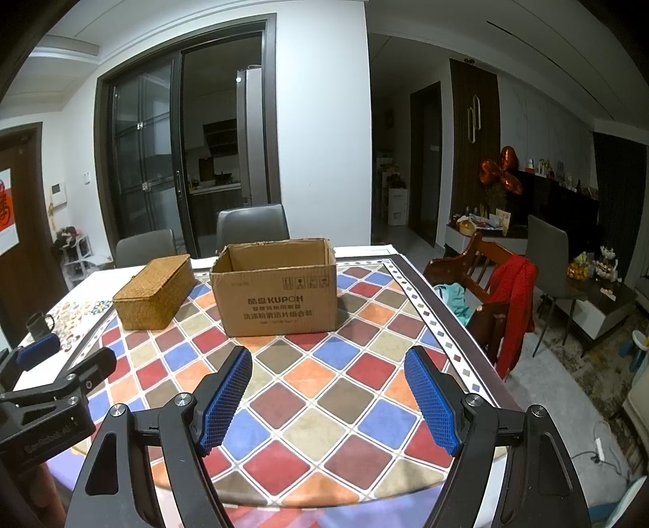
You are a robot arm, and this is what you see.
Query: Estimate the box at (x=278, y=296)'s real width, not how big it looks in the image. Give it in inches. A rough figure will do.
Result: About 9 in
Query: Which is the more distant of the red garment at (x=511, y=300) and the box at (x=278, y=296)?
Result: The red garment
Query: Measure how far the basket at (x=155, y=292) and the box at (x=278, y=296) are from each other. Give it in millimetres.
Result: About 307 mm
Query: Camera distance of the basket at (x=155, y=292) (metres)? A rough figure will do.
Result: About 0.48 m
